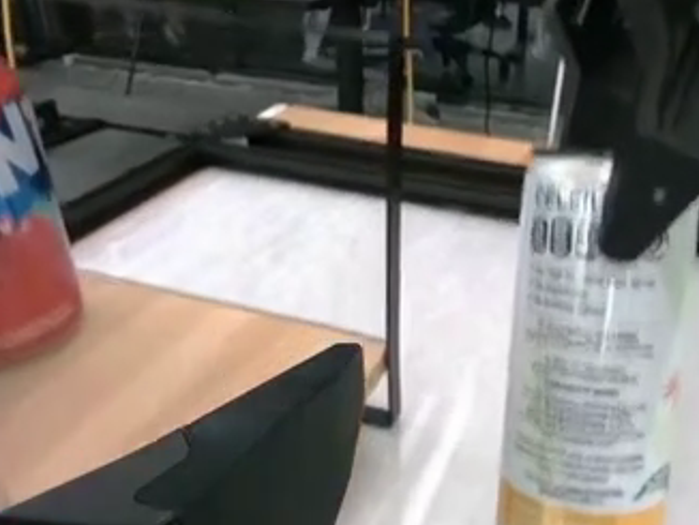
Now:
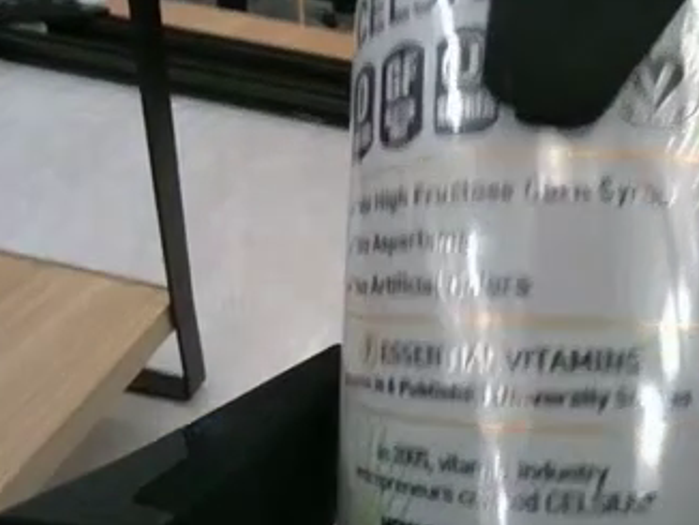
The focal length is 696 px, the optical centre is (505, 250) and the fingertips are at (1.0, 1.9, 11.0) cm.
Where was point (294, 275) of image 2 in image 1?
[454, 334]
